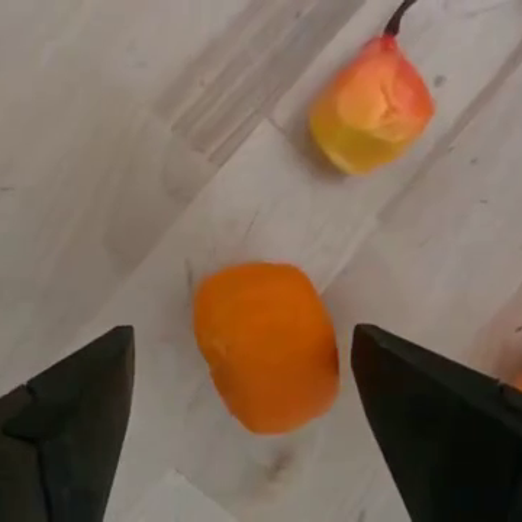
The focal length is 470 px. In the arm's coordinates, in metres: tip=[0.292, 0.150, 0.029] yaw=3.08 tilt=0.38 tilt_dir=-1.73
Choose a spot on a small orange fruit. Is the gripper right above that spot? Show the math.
Small orange fruit: at (263, 326)
Going straight down, the gripper lands at: (241, 342)
Offset right in the image ~ 0.005 m
Offset up in the image ~ 0.004 m
Image right, in the arm's axes = (cos(yaw), sin(yaw)) = (cos(3.08), sin(3.08)) = (-0.998, 0.062)
Image up, in the arm's axes = (-sin(yaw), cos(yaw)) = (-0.062, -0.998)
Move = offset right * image right + offset up * image up = 0.005 * (-0.998, 0.062) + 0.004 * (-0.062, -0.998) = (-0.005, -0.004) m
Target = tip + move = (0.292, 0.150) + (-0.005, -0.004) = (0.287, 0.146) m
Distance to move = sqrt((-0.005)**2 + (-0.004)**2) = 0.006 m
Lined up (within 0.02 m)? 0.006 < 0.02, so yes
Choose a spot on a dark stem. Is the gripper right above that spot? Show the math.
Dark stem: at (392, 28)
Going straight down, the gripper lands at: (241, 342)
Offset right in the image ~ 0.048 m
Offset up in the image ~ 0.089 m
Image right, in the arm's axes = (cos(yaw), sin(yaw)) = (cos(3.08), sin(3.08)) = (-0.998, 0.062)
Image up, in the arm's axes = (-sin(yaw), cos(yaw)) = (-0.062, -0.998)
Move = offset right * image right + offset up * image up = 0.048 * (-0.998, 0.062) + 0.089 * (-0.062, -0.998) = (-0.053, -0.086) m
Target = tip + move = (0.292, 0.150) + (-0.053, -0.086) = (0.239, 0.064) m
Distance to move = sqrt((-0.053)**2 + (-0.086)**2) = 0.101 m
Lined up (within 0.02 m)? 0.101 >= 0.02, so no
